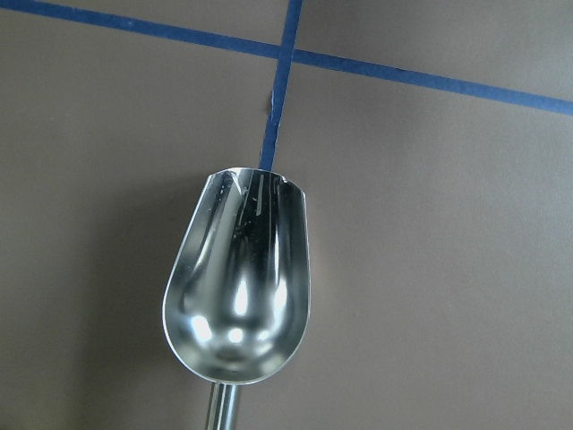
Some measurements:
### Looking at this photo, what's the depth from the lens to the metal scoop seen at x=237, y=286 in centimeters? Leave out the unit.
29.0

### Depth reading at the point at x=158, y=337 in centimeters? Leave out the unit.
31.8

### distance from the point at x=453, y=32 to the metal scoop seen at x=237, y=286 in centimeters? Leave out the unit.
25.2

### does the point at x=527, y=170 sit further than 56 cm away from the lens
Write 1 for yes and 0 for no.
0

